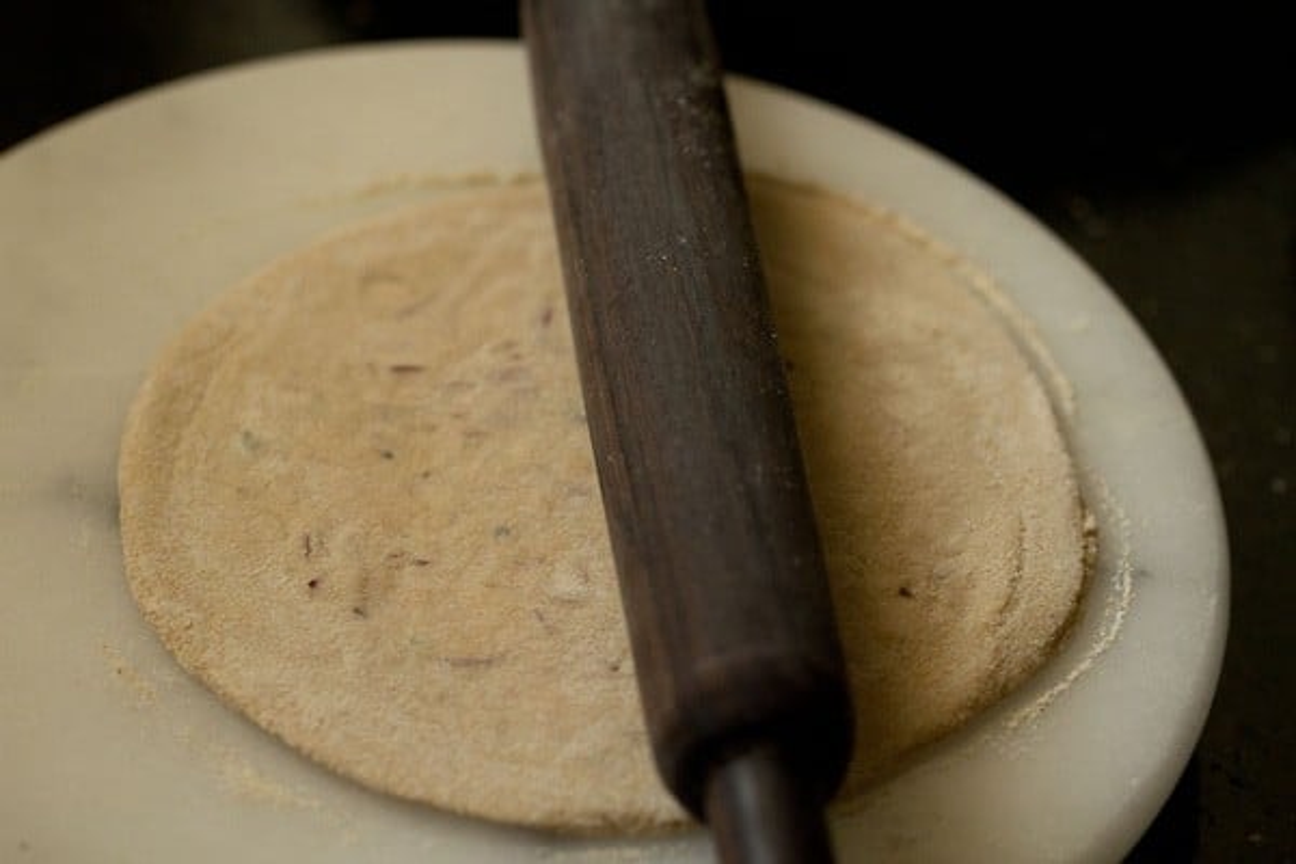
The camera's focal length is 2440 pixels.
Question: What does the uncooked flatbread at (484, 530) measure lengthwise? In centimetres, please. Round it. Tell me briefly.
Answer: About 18 cm.

